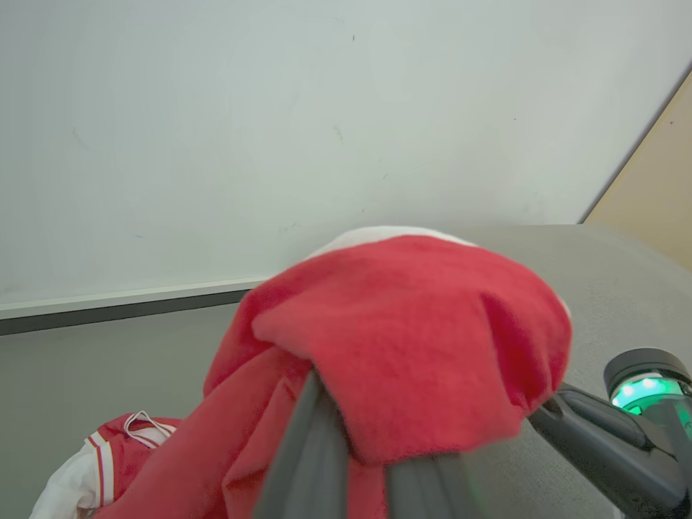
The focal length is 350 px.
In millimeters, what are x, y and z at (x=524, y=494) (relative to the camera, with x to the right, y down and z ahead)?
(216, 284, 397)

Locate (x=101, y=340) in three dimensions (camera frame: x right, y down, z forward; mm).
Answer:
(-471, 157, 672)

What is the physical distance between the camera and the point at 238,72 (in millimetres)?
570

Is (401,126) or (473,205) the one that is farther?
(473,205)

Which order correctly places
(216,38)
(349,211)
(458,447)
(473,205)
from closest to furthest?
(458,447)
(216,38)
(349,211)
(473,205)

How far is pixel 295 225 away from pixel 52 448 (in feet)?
1.886

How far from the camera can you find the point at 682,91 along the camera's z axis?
128.9cm

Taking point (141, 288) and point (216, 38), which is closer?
point (216, 38)

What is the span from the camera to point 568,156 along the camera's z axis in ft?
4.018

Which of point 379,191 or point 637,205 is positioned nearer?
point 379,191

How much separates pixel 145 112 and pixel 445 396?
2.055ft

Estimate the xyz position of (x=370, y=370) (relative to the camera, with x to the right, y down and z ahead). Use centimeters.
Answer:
(0.5, 2.1, 6.5)

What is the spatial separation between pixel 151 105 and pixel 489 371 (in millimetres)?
624

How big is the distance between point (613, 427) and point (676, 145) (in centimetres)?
176.2

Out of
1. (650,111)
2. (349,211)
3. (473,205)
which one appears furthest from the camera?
(650,111)

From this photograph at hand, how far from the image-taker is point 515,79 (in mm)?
876

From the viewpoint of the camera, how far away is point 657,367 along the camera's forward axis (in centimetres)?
18.0

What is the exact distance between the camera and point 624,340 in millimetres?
515

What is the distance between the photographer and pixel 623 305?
61.8 cm

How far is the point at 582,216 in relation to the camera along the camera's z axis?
1.619 m

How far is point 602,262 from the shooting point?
0.782 m

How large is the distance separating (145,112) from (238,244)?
303mm

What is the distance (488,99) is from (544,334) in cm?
94.0
